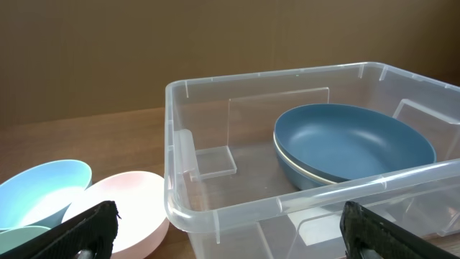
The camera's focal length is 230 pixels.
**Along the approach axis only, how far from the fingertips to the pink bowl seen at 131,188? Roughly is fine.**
Approximately 0.18 metres

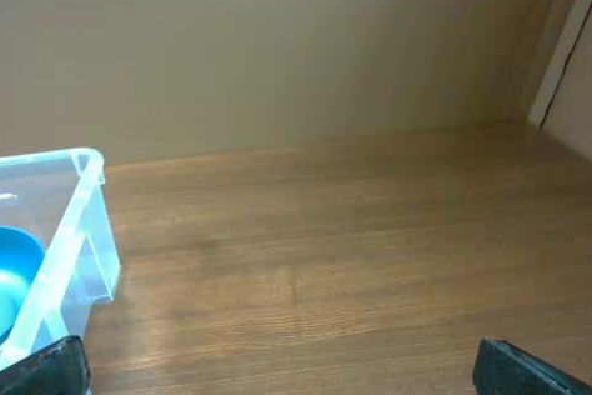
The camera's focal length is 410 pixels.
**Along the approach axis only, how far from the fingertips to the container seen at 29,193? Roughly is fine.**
Approximately 0.31 metres

